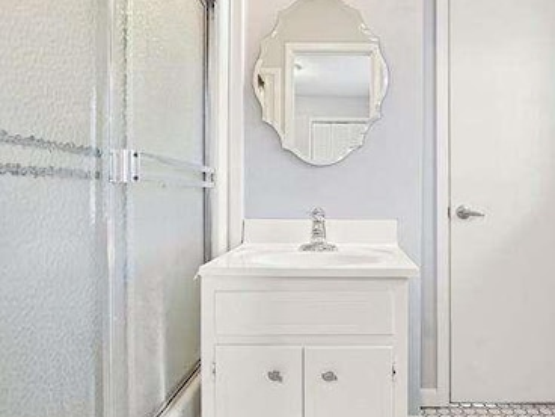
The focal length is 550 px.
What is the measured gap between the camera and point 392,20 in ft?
7.12

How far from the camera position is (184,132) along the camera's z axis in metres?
1.89

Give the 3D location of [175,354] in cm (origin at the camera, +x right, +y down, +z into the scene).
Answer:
(-31, 45, 176)

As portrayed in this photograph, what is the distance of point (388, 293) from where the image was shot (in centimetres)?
156

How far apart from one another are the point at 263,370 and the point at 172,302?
1.21 ft

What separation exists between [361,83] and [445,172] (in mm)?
672

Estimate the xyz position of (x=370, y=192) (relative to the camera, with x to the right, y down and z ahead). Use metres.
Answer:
(0.38, -0.06, 2.19)

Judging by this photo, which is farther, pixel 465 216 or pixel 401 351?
pixel 465 216

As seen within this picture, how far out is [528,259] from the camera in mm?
2497

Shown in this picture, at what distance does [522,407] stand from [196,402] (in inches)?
62.2

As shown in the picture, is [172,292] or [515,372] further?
[515,372]

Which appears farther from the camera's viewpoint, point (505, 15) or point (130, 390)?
point (505, 15)

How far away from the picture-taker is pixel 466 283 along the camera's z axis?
8.34ft

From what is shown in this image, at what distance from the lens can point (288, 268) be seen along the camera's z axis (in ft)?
5.17

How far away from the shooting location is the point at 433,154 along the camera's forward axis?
2.56m

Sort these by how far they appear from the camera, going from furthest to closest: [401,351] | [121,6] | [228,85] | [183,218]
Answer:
[228,85], [183,218], [401,351], [121,6]

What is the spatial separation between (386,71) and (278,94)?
447mm

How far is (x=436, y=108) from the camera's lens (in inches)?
100

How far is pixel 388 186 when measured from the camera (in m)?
2.18

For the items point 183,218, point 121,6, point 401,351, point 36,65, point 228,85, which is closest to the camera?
point 36,65

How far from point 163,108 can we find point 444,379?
1.80 m

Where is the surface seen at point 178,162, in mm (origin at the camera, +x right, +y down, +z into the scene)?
(-312, -148, 1803)

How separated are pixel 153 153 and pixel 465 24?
68.3 inches
